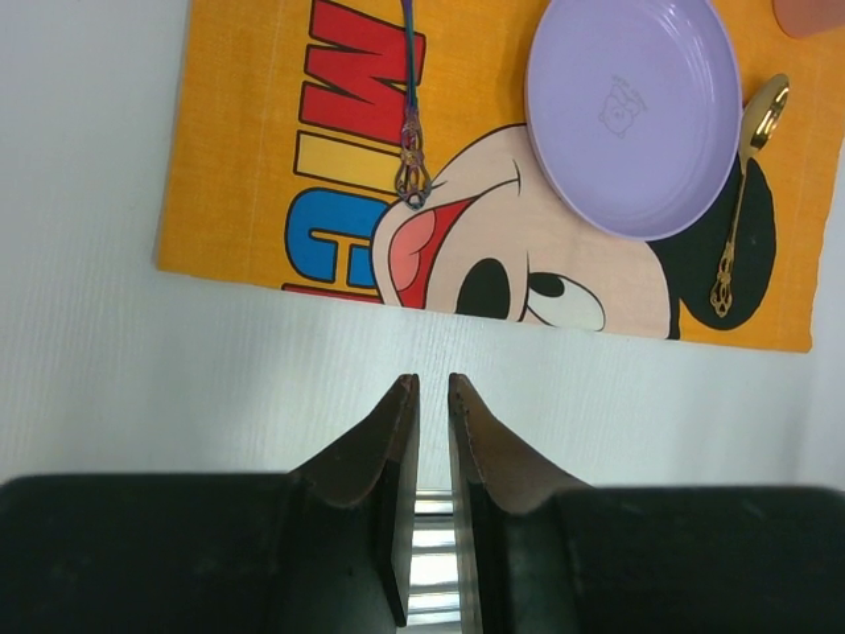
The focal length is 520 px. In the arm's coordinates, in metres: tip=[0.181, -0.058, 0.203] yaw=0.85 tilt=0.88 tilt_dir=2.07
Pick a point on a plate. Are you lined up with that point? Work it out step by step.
Plate: pixel (635, 91)
Going straight down, the gripper lands at: (320, 331)
Offset right in the picture ~ 0.242 m
Offset up in the picture ~ 0.179 m
Picture right, in the arm's axes = (cos(yaw), sin(yaw)) = (cos(0.85), sin(0.85)) = (0.660, 0.751)
Picture up, in the arm's axes = (-sin(yaw), cos(yaw)) = (-0.751, 0.660)
Move = offset right * picture right + offset up * picture up = 0.242 * (0.660, 0.751) + 0.179 * (-0.751, 0.660) = (0.025, 0.300) m
Target = tip + move = (0.181, -0.058) + (0.025, 0.300) = (0.206, 0.242) m
Length of the move = sqrt(0.025**2 + 0.300**2) = 0.301 m
Lined up (within 0.02 m)? 0.301 >= 0.02, so no
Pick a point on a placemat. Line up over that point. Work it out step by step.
Placemat: pixel (280, 201)
Going straight down, the gripper lands at: (320, 331)
Offset right in the picture ~ -0.024 m
Offset up in the picture ~ 0.080 m
Picture right, in the arm's axes = (cos(yaw), sin(yaw)) = (cos(0.85), sin(0.85)) = (0.660, 0.751)
Picture up, in the arm's axes = (-sin(yaw), cos(yaw)) = (-0.751, 0.660)
Move = offset right * picture right + offset up * picture up = -0.024 * (0.660, 0.751) + 0.080 * (-0.751, 0.660) = (-0.076, 0.035) m
Target = tip + move = (0.181, -0.058) + (-0.076, 0.035) = (0.105, -0.023) m
Length of the move = sqrt((-0.076)**2 + 0.035**2) = 0.084 m
Lined up already (within 0.02 m)? 0.084 >= 0.02, so no
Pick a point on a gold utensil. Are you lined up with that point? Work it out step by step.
Gold utensil: pixel (763, 111)
Going straight down, the gripper lands at: (320, 331)
Offset right in the picture ~ 0.363 m
Offset up in the picture ~ 0.174 m
Picture right, in the arm's axes = (cos(yaw), sin(yaw)) = (cos(0.85), sin(0.85)) = (0.660, 0.751)
Picture up, in the arm's axes = (-sin(yaw), cos(yaw)) = (-0.751, 0.660)
Move = offset right * picture right + offset up * picture up = 0.363 * (0.660, 0.751) + 0.174 * (-0.751, 0.660) = (0.109, 0.387) m
Target = tip + move = (0.181, -0.058) + (0.109, 0.387) = (0.290, 0.329) m
Length of the move = sqrt(0.109**2 + 0.387**2) = 0.402 m
Lined up (within 0.02 m)? 0.402 >= 0.02, so no
